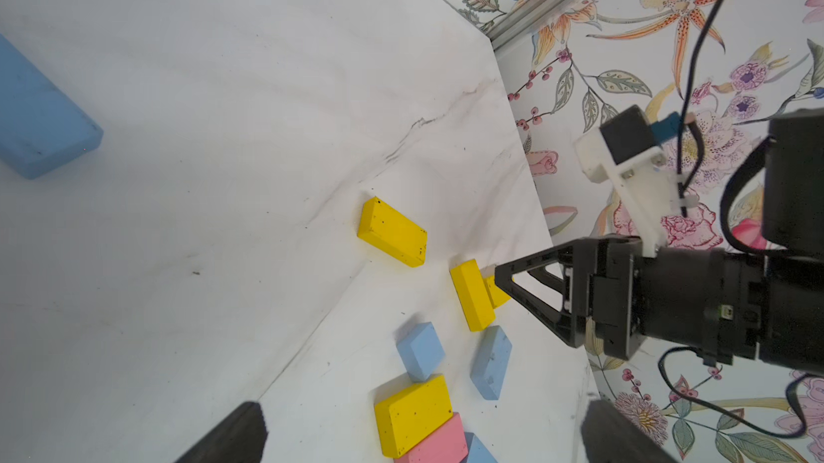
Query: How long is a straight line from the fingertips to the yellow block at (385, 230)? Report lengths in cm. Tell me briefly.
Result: Estimated at 17.1 cm.
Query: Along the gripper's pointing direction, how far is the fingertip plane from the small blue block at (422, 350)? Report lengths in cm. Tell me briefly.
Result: Around 12.4 cm to go.
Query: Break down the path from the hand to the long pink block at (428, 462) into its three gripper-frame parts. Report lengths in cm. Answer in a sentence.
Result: You'd move 0.2 cm to the right, 14.1 cm down and 7.2 cm forward.
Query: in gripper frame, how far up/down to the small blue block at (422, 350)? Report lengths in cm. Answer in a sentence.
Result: For the arm to point straight at the small blue block at (422, 350), its up/down shift in gripper coordinates is 9.9 cm down.
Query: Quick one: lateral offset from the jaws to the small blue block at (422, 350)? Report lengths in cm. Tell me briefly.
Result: 0.3 cm to the left, roughly.
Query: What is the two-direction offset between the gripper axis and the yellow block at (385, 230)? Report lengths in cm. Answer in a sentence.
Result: The alignment correction needed for the yellow block at (385, 230) in the gripper frame is 3.1 cm to the left and 2.6 cm down.
